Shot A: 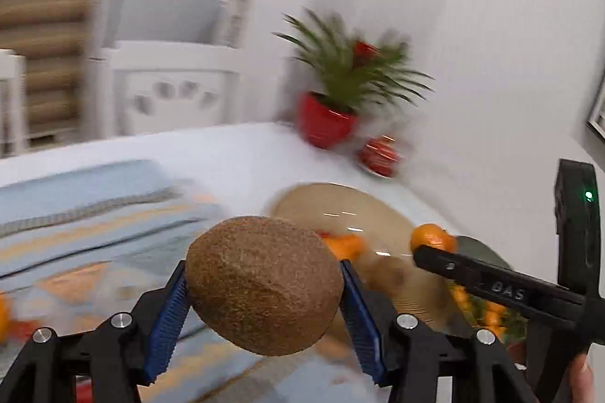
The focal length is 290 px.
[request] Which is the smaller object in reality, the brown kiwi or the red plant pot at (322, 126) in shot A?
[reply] brown kiwi
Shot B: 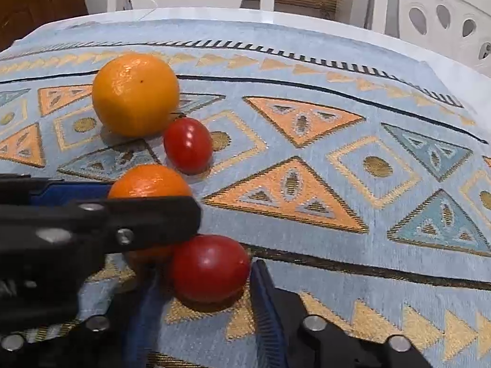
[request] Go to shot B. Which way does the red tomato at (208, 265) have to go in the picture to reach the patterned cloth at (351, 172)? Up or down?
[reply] up
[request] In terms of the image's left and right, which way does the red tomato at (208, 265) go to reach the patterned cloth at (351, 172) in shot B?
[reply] right
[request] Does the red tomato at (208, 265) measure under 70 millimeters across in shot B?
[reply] yes
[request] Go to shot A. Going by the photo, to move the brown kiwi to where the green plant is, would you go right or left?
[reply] right
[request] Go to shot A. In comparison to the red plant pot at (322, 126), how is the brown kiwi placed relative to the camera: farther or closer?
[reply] closer
